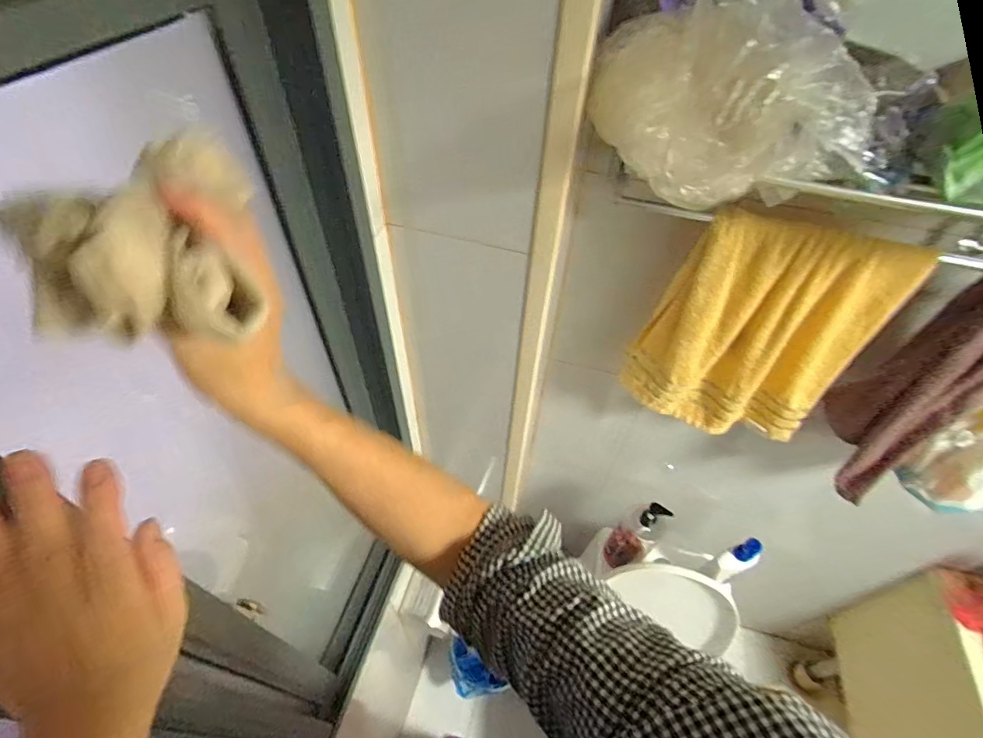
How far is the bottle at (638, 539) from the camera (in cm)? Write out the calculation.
Edge pixels: (604, 561), (673, 513)
Real span ~ 18.7 cm
Apparent span = sqrt((673 - 604)**2 + (561 - 513)**2) = 84 px
Focal length ~ 470 px
Depth = focal length * real span / apparent span = 470 * 18.7 / 84 = 104.6 cm
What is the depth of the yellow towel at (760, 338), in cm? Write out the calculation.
Edge pixels: (623, 384), (936, 253)
Real span ~ 45.7 cm
Apparent span = sqrt((936 - 623)**2 + (384 - 253)**2) = 339 px
Depth = focal length * real span / apparent span = 470 * 45.7 / 339 = 63.4 cm
